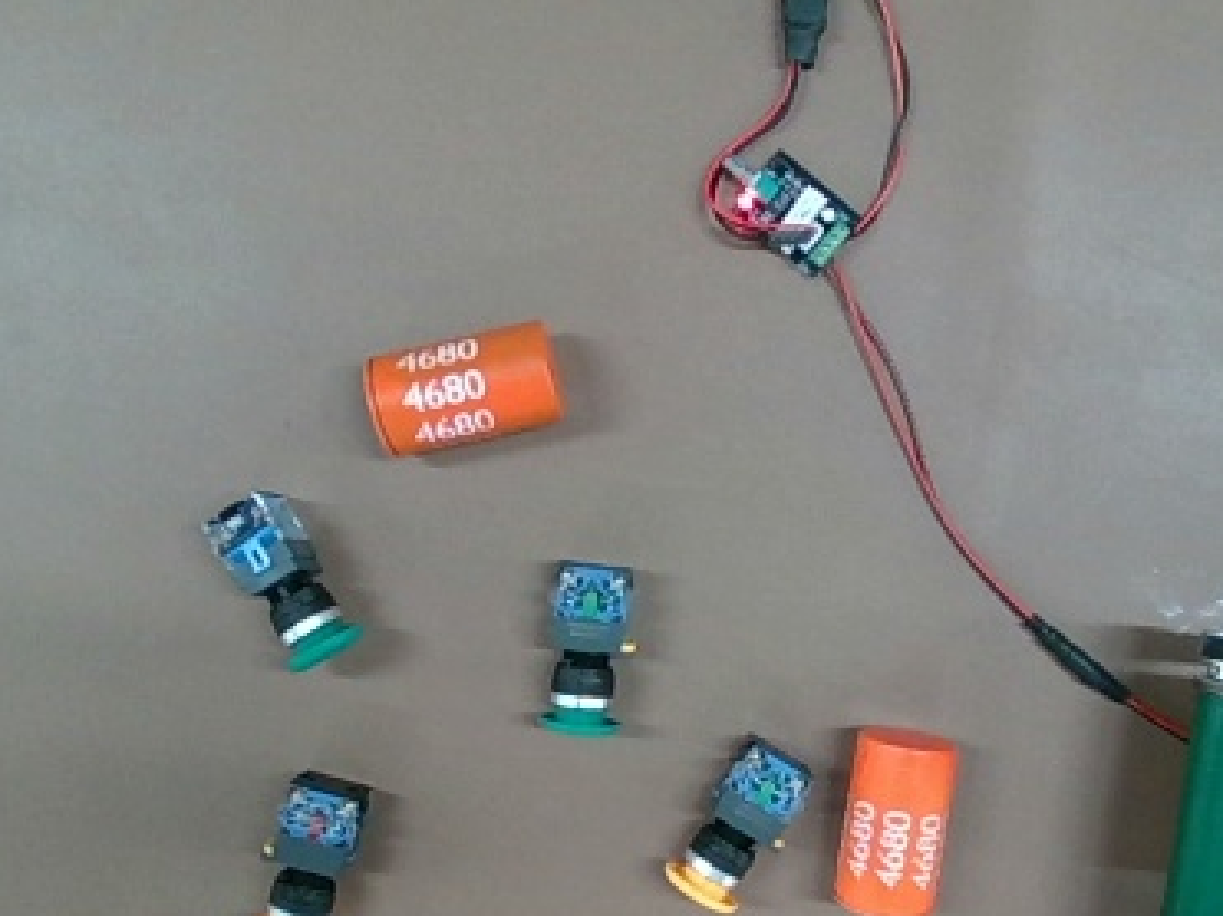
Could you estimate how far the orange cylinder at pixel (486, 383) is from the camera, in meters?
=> 0.550
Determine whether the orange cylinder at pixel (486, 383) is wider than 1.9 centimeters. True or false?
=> True.
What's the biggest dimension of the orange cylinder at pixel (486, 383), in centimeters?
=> 8.3
